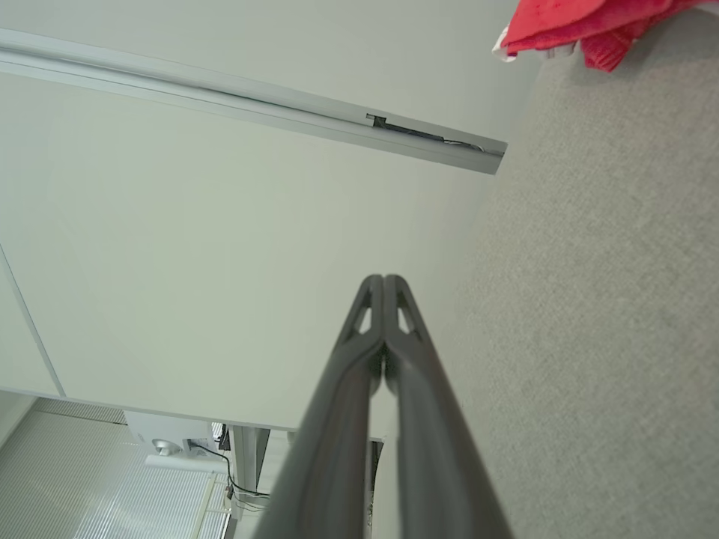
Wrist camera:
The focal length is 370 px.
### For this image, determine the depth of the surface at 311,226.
78.2 cm

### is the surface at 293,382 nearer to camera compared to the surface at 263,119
No

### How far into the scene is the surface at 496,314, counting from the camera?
30.2 cm

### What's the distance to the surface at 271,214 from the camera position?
77.3 cm

